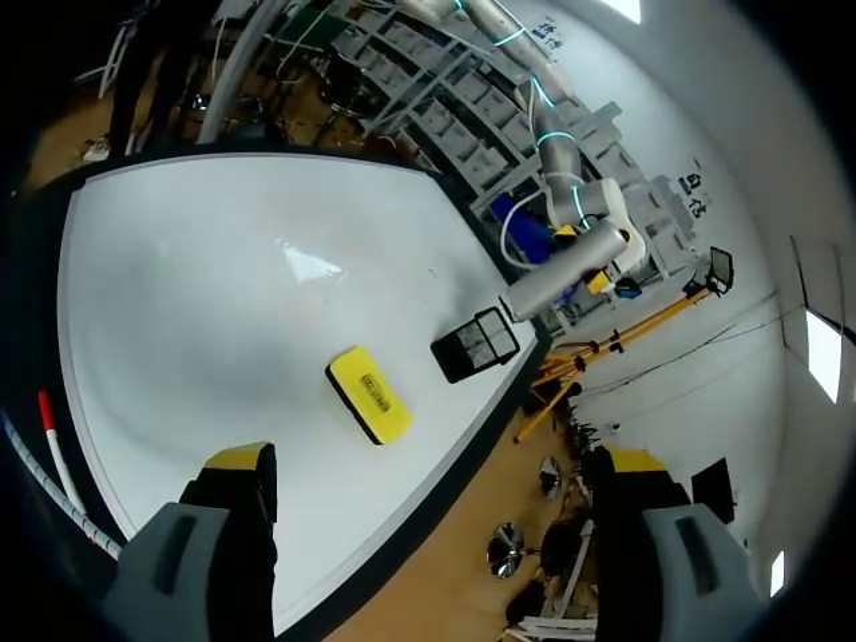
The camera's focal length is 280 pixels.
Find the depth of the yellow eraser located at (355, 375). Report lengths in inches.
The depth is 11.6 inches.
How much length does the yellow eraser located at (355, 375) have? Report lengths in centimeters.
close to 11.0 centimeters
